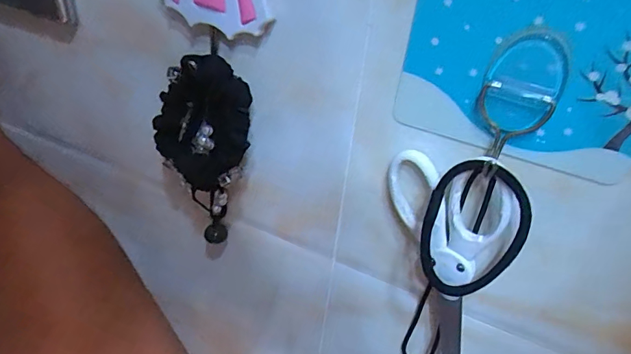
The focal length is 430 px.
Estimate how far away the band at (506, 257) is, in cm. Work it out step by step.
Edges: (471, 159), (471, 293)
Actual size ≈ 5.9 cm
Apparent size = 293 - 159 = 134 px
Depth = focal length * actual size / apparent size = 430 * 5.9 / 134 = 18.9 cm
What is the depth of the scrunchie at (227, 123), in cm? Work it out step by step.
Edges: (201, 55), (201, 190)
Actual size ≈ 7.4 cm
Apparent size = 190 - 55 = 135 px
Depth = focal length * actual size / apparent size = 430 * 7.4 / 135 = 23.6 cm
